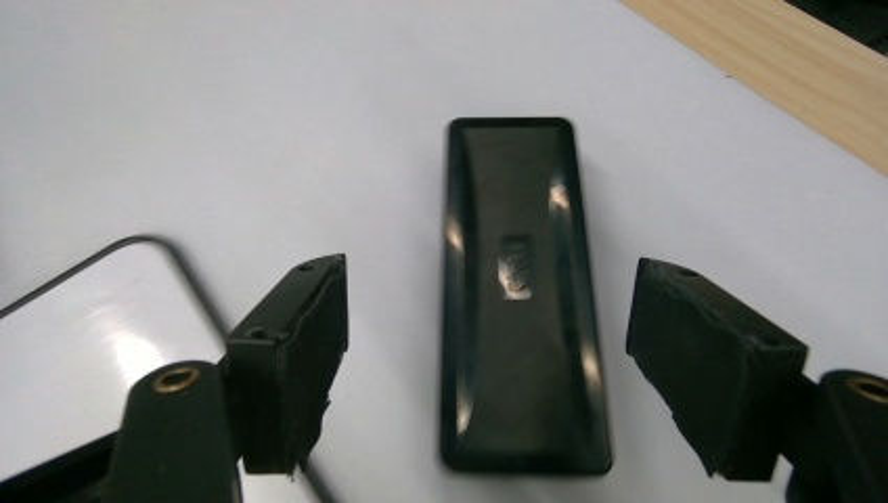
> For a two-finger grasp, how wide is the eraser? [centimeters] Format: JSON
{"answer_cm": 4.7}
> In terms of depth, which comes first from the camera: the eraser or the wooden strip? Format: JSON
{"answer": "eraser"}
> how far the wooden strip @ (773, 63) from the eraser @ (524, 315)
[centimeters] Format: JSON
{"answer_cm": 19.0}
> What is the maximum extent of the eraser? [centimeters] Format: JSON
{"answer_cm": 11.9}
